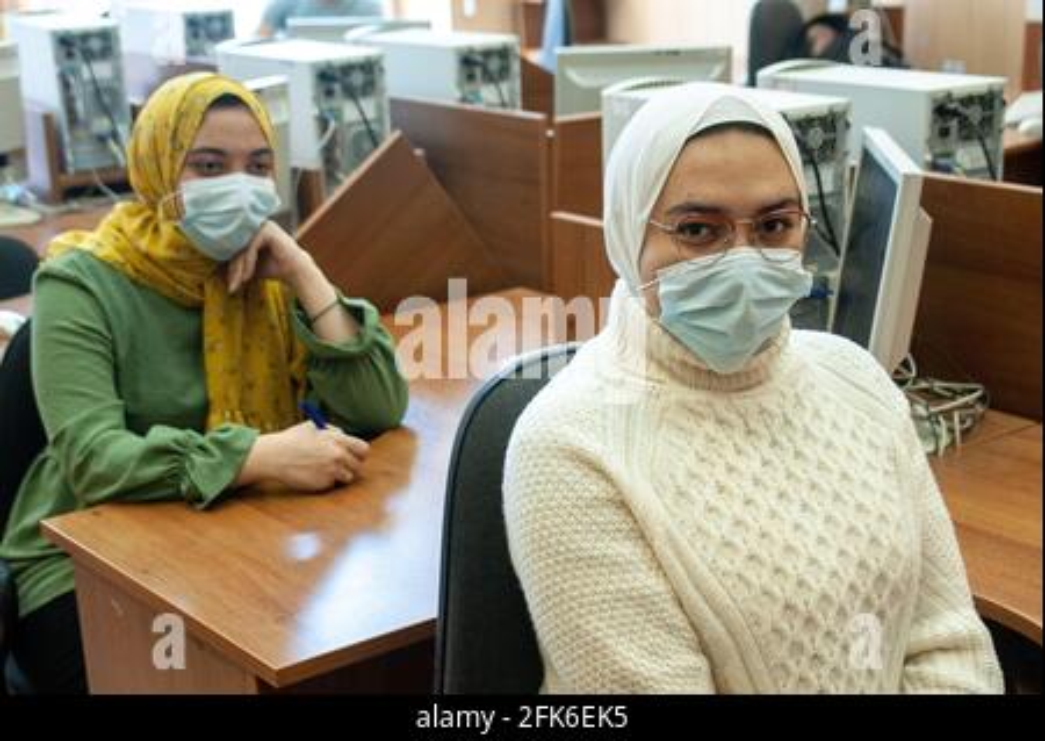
The object referred to as the eyeglasses is roughly 0.15 metres long.
Between the eyeglasses and the computer tower at (913, 110), the more distant from the lens is the computer tower.
The longest visible dimension of the computer tower at (913, 110) is 0.36 metres.
The woman wearing white hijab at (728, 451) sits 2.12 metres from the camera.
The width of the woman wearing white hijab at (728, 451) is 0.38 metres.
